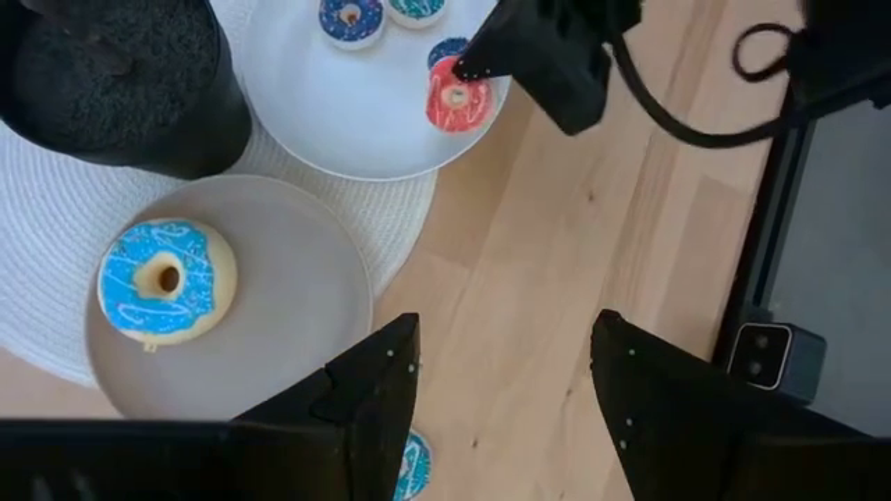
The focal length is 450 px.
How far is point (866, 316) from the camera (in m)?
0.346
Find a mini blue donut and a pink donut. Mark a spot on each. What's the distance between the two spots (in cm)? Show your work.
Mini blue donut: at (164, 287), depth ~ 30.0 cm
Pink donut: at (460, 99), depth ~ 28.5 cm
Gap across the image ~ 23.1 cm
Depth gap = 30.0 - 28.5 = 1.5 cm
Distance = sqrt(gap across the image**2 + depth gap**2) = sqrt(23.1**2 + 1.5**2) = 23.1 cm
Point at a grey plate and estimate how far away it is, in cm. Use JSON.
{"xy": [298, 317], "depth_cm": 31.7}
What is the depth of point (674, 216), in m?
0.348
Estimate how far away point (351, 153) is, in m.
0.332
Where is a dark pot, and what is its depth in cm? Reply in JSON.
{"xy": [190, 150], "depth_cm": 27.9}
